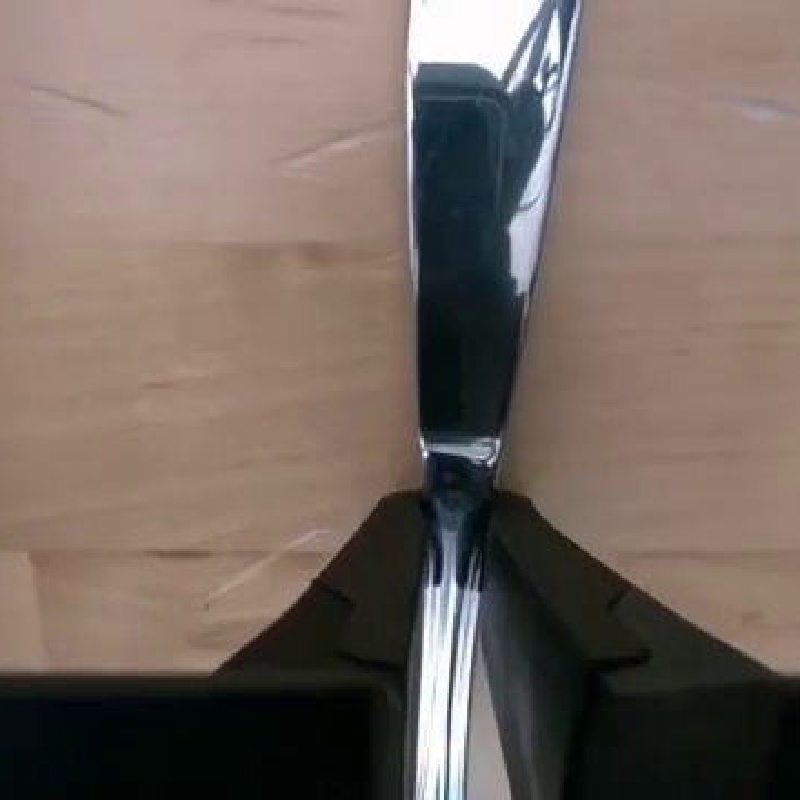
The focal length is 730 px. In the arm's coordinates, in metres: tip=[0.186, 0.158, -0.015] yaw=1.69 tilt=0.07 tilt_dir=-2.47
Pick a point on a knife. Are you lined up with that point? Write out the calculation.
Knife: pixel (470, 267)
Going straight down, the gripper lands at: (451, 525)
Error right in the image ≈ 0.001 m
Error up in the image ≈ 0.039 m
Image right, in the arm's axes = (cos(yaw), sin(yaw)) = (cos(1.69), sin(1.69)) = (-0.119, 0.993)
Image up, in the arm's axes = (-sin(yaw), cos(yaw)) = (-0.993, -0.119)
Move = error right × image right + error up × image up = 0.001 × (-0.119, 0.993) + 0.039 × (-0.993, -0.119) = (-0.039, -0.004) m
Goal = tip + move = (0.186, 0.158) + (-0.039, -0.004) = (0.147, 0.154) m
Distance to move = √((-0.039)² + (-0.004)²) = 0.039 m
Lined up (within 0.02 m)? 0.039 ≥ 0.02, so no
